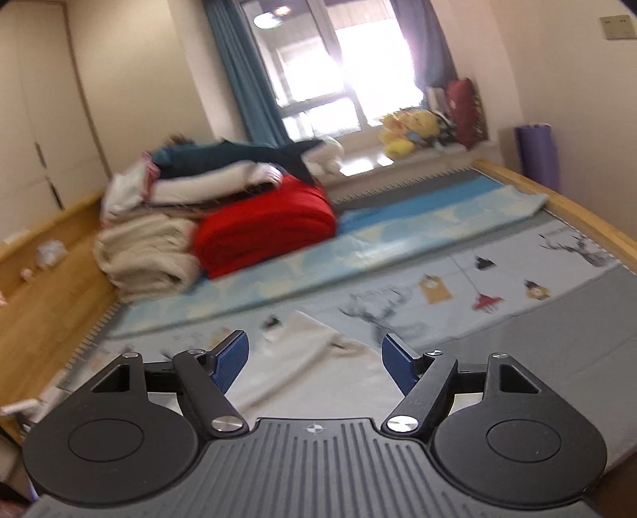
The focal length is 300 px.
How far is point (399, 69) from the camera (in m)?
1.961
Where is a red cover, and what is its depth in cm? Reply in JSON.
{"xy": [268, 225], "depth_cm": 112.2}
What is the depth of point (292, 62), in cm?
204.2
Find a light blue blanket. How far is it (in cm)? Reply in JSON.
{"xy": [381, 245], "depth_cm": 102.0}
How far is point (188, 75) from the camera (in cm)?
132.1
